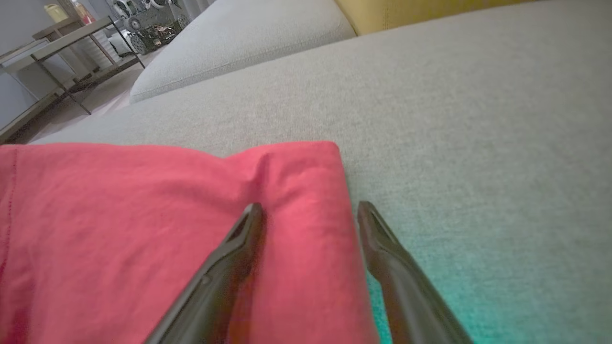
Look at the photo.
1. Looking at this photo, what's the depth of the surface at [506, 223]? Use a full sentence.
Along the camera's viewing axis, the surface at [506, 223] is 10.0 cm out.
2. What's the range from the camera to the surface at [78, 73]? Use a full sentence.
Judging by eye, the surface at [78, 73] is 225.5 cm from the camera.
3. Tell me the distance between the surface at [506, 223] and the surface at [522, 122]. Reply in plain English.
Straight-line distance, the surface at [506, 223] to the surface at [522, 122]: 7.3 cm.
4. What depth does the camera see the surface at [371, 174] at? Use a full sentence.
The surface at [371, 174] has a depth from the camera of 13.2 cm.
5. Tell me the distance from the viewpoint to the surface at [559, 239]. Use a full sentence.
From the lens, the surface at [559, 239] is about 9.1 cm away.
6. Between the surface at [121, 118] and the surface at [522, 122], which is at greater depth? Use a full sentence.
Comparing the surface at [121, 118] with the surface at [522, 122], the object at greater depth is the surface at [121, 118].
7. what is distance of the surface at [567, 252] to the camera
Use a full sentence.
Measured from the camera, the surface at [567, 252] is 8.8 cm away.
